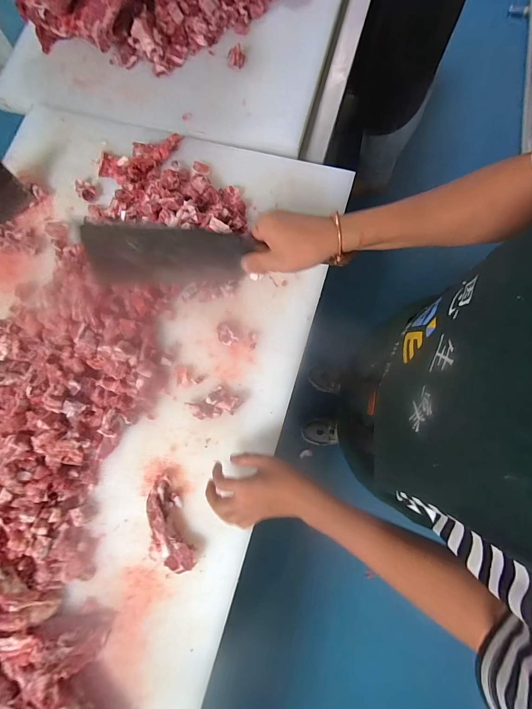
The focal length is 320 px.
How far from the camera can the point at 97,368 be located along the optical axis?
0.58 m

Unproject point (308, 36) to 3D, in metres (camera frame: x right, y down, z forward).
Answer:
(0.105, -0.780, 0.778)

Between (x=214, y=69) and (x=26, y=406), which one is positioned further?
(x=214, y=69)

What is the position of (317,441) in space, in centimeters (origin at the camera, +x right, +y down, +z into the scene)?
(21.0, 35.1, 128.7)

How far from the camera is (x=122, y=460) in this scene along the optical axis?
1.864ft

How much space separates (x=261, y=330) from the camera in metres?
0.60

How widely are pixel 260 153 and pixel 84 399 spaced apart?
61.1cm

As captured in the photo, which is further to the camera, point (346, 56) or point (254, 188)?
point (346, 56)

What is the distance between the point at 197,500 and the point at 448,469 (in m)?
0.45

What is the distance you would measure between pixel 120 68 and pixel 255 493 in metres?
0.95

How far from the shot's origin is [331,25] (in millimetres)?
780

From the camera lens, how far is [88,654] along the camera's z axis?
0.49 meters

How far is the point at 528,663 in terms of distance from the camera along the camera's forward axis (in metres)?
0.23

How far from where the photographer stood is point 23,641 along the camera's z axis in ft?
1.54

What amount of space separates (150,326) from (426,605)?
56.6cm

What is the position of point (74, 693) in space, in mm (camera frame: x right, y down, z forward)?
(-279, 495, 462)

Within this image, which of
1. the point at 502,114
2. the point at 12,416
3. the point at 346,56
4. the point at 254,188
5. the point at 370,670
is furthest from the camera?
the point at 502,114

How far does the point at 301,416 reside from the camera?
51.56 inches

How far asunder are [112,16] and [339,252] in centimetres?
78.5

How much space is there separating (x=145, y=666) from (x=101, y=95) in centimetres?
111.7

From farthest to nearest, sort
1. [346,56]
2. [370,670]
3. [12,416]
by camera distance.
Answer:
[370,670], [346,56], [12,416]

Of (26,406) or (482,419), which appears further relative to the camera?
(26,406)

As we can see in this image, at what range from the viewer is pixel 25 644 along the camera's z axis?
466 mm
